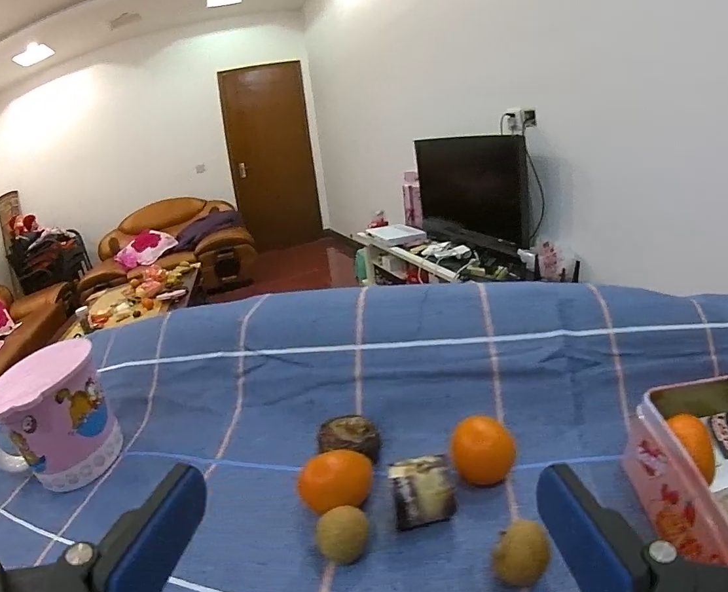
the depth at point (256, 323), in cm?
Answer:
Approx. 30.2 cm
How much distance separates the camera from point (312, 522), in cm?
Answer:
Approx. 18.2 cm
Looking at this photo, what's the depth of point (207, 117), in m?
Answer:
Approx. 3.657 m
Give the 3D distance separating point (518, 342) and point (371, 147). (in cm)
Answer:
Approx. 291.3 cm
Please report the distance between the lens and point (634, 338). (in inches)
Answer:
Approx. 9.2 in
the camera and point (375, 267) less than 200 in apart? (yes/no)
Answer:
Yes
